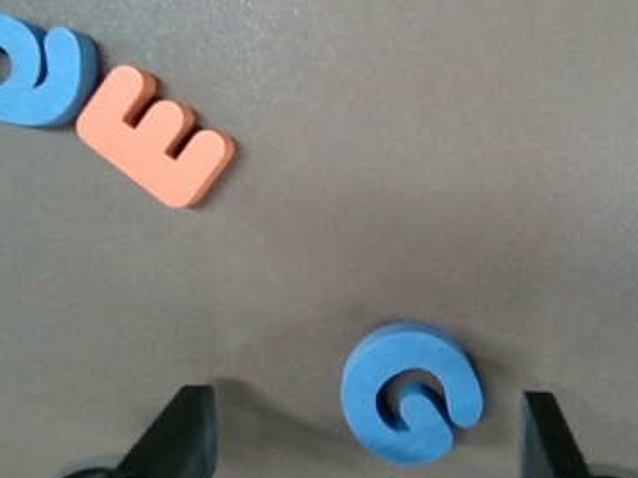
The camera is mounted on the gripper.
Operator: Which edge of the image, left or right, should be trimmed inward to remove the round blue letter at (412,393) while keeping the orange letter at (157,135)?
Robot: Right.
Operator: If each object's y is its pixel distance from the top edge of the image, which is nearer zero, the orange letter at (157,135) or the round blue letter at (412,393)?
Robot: The orange letter.
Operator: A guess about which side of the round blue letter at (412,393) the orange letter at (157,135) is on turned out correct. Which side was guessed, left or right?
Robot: Left.
